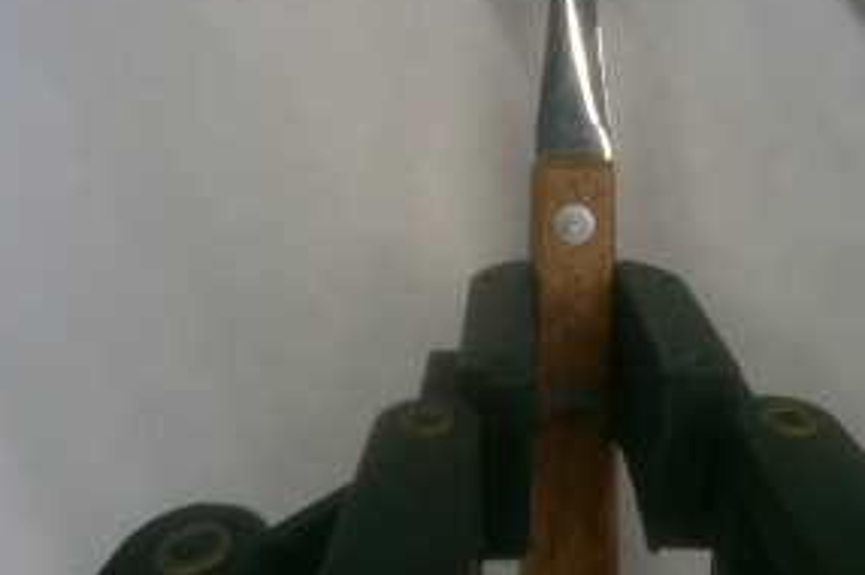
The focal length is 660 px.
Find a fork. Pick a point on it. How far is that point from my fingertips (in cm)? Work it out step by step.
Where the fingertips would meet: pixel (565, 307), depth ~ 11.2 cm
Fork: pixel (573, 282), depth ~ 8.6 cm
Forward = object depth - fingertip depth = 8.6 - 11.2 = -2.6 cm
Right of the fingertips ~ -0.1 cm
Down from the fingertips ~ -0.5 cm
Distance = sqrt(forward**2 + right**2 + down**2) = sqrt((-2.6)**2 + (-0.1)**2 + (-0.5)**2) = 2.6 cm
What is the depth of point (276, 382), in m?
0.131
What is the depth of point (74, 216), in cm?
13.6
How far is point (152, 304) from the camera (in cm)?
13.3
